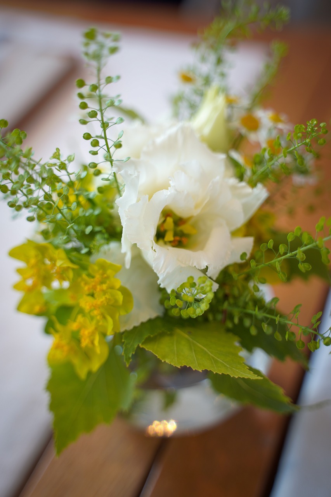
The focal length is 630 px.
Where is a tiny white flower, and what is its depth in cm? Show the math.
Location: (184, 208)
Opposite edges: (163, 135), (208, 275)
Size in pixels = √((208 − 163)² + (275 − 135)²) = 147 px
Physical size ≈ 7.0 cm
Depth = focal length × physical size ÷ size in pixels = 630 × 7.0 ÷ 147 = 30.0 cm
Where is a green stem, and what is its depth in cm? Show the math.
Location: (103, 124)
Opposite edges: (98, 61), (120, 195)
Size in pixels = √((120 − 98)² + (195 − 61)²) = 136 px
Physical size ≈ 6.2 cm
Depth = focal length × physical size ÷ size in pixels = 630 × 6.2 ÷ 136 = 28.7 cm
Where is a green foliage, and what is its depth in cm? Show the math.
Location: (197, 346)
Opposite edges: (141, 325), (255, 375)
Size in pixels = √((255 − 141)² + (375 − 325)²) = 124 px
Physical size ≈ 6.0 cm
Depth = focal length × physical size ÷ size in pixels = 630 × 6.0 ÷ 124 = 30.5 cm
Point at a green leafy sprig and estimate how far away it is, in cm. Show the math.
Location: (101, 105)
Opposite edges: (94, 28), (119, 195)
Size in pixels = √((119 − 94)² + (195 − 28)²) = 169 px
Physical size ≈ 8.0 cm
Depth = focal length × physical size ÷ size in pixels = 630 × 8.0 ÷ 169 = 29.8 cm
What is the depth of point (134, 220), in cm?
27.3
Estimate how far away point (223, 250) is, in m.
0.290
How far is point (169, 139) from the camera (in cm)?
30.3
